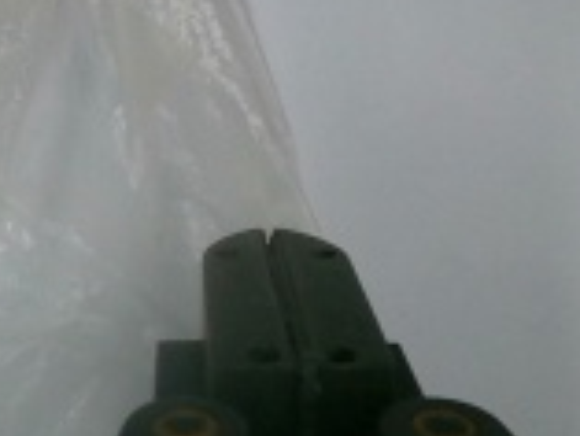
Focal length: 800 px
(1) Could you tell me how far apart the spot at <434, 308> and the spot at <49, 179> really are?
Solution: 6.1 cm
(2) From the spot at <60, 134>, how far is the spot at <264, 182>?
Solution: 3.2 cm
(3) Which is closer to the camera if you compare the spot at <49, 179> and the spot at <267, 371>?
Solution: The spot at <267, 371>
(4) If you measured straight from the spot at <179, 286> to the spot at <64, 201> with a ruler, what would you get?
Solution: 2.9 cm
